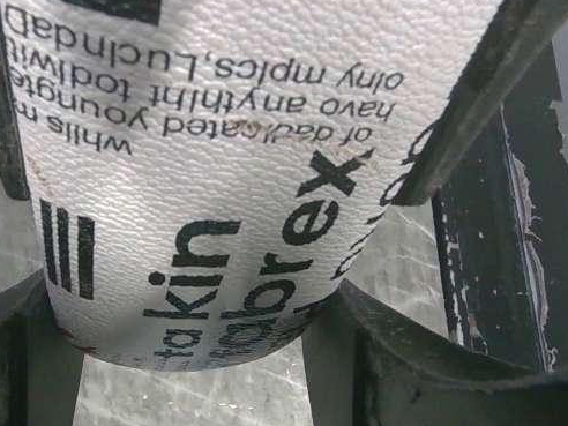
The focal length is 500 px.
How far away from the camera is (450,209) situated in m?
0.38

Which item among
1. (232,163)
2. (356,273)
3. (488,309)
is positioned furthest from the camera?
(488,309)

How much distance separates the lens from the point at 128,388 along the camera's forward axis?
287 millimetres

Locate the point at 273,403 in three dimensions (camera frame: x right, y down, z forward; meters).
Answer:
(-0.008, 0.118, 0.312)

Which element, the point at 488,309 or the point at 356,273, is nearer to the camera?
the point at 356,273

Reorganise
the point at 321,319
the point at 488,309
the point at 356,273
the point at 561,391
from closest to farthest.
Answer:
the point at 561,391 → the point at 321,319 → the point at 356,273 → the point at 488,309

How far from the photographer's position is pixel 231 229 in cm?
7.6

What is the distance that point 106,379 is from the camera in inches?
11.20

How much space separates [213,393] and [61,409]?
7.97 inches

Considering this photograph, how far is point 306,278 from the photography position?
93mm

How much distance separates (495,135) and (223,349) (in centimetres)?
36.1

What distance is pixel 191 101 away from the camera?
0.06 metres

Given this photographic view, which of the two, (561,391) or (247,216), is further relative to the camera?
(247,216)

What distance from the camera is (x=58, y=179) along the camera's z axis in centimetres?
6.6

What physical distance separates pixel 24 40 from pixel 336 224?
52mm

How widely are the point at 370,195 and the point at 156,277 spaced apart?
37 millimetres

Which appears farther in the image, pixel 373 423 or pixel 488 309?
pixel 488 309

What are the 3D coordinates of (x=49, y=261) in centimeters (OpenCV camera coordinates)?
(-4.1, 0.9, 8.3)

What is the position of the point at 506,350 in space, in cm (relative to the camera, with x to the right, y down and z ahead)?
(15.2, 9.5, 36.8)

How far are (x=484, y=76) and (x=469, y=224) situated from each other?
337 mm

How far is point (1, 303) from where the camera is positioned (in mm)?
92

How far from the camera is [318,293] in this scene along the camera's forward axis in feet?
0.33
